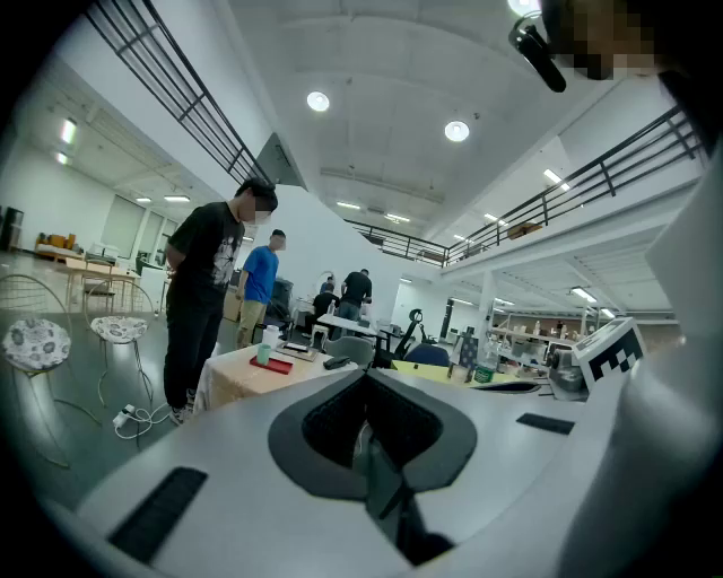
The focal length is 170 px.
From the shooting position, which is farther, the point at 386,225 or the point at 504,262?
the point at 386,225

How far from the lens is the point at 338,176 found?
569.9 cm

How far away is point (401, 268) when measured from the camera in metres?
4.025

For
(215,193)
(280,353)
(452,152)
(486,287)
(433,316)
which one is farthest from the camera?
(433,316)

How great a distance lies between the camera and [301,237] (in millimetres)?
3759

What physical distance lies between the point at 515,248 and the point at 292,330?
4571 millimetres

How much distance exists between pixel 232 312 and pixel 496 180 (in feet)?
21.815

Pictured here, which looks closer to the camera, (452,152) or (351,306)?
(351,306)

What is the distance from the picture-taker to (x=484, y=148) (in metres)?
3.170

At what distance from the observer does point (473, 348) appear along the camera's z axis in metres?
0.891

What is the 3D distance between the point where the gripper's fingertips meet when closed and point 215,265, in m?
1.099

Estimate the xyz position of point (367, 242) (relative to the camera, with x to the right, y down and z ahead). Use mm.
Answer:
(101, -1064, 3999)

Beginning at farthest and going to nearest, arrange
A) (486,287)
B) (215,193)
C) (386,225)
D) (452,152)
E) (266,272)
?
(386,225) > (452,152) > (486,287) > (215,193) > (266,272)

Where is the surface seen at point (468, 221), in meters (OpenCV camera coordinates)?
(3.834, -2.374, 5.456)

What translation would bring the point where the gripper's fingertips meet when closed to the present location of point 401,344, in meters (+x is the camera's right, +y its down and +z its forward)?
(0.431, 0.622, 1.770)

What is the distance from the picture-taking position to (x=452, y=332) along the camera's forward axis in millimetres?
5801

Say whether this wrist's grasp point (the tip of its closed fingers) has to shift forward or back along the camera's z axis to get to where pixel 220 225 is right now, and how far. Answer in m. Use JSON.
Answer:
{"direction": "forward", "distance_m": 0.641}

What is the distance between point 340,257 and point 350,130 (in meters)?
3.714

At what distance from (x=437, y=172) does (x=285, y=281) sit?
5.328 m

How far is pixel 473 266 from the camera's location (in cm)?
374.1

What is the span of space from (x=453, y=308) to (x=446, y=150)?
5.161 metres

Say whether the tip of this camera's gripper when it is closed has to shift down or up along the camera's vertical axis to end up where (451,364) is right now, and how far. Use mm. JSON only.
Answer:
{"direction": "down", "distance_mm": 413}

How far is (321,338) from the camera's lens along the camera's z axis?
3.193 meters

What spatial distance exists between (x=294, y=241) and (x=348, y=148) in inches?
136.78

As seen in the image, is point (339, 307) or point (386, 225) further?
point (386, 225)

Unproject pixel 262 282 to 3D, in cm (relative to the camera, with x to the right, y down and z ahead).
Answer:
(-113.8, -4.2, 176.2)

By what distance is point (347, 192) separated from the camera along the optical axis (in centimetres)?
637.5
